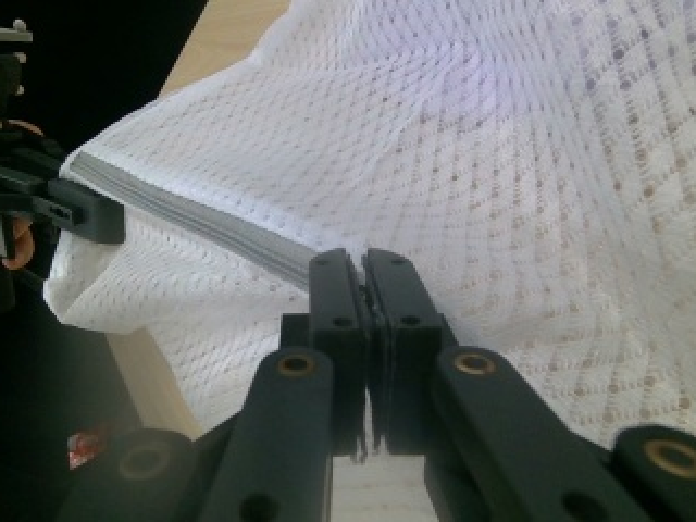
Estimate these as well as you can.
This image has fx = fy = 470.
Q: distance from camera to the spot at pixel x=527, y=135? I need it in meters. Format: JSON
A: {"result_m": 0.163}
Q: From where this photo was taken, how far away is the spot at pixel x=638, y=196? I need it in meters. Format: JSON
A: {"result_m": 0.123}
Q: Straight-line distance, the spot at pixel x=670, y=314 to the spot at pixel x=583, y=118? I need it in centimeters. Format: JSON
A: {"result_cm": 6.1}
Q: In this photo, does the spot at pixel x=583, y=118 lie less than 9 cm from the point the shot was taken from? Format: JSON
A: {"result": false}
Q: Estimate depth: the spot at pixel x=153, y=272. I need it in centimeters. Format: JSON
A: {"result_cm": 18.0}
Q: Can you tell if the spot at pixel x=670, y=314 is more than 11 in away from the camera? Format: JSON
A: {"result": false}
